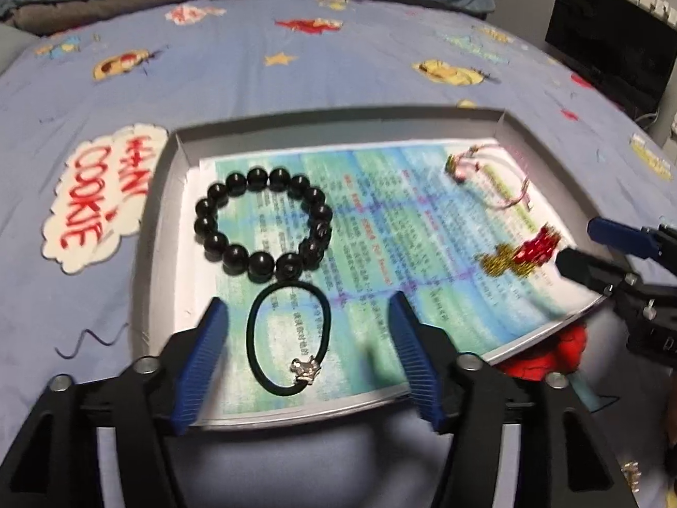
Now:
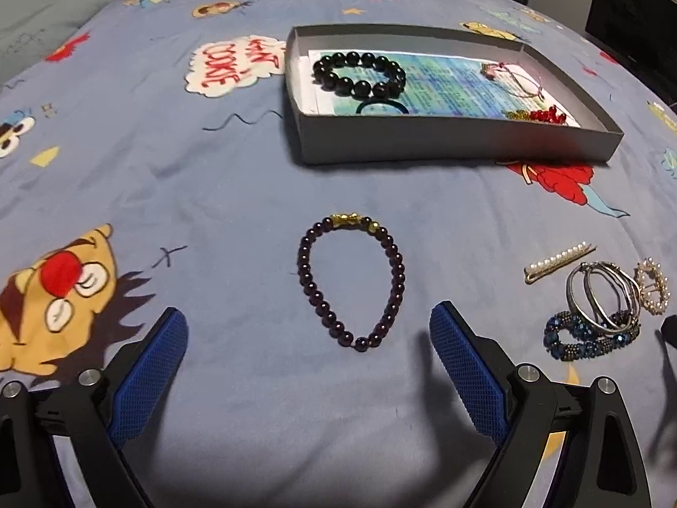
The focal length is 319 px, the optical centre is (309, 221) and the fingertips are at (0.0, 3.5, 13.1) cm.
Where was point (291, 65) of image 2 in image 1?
[164, 208]
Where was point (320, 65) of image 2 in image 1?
[204, 210]
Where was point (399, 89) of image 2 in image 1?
[320, 252]
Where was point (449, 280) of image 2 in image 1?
out of view
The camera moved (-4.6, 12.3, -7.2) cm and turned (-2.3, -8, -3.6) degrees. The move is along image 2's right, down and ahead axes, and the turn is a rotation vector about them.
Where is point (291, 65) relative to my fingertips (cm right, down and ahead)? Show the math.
In image 1: (164, 208)
Lens distortion: too large to triangulate
Estimated depth ≈ 24.5 cm
Right of the camera ≈ -1.5 cm
Down from the camera ≈ -13.1 cm
From the fingertips = (right, down, depth) − fingertips = (-1.5, -13.1, 24.5) − (0.0, 3.5, 13.1) = (-1.5, -16.6, 11.4) cm
Would closing now pinch that exact spot? no
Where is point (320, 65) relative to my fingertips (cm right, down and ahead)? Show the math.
In image 1: (204, 210)
Lens distortion: too large to triangulate
Estimated depth ≈ 26.5 cm
Right of the camera ≈ 1.0 cm
Down from the camera ≈ -14.1 cm
From the fingertips = (right, down, depth) − fingertips = (1.0, -14.1, 26.5) − (0.0, 3.5, 13.1) = (1.0, -17.6, 13.4) cm
Would closing now pinch that exact spot? no
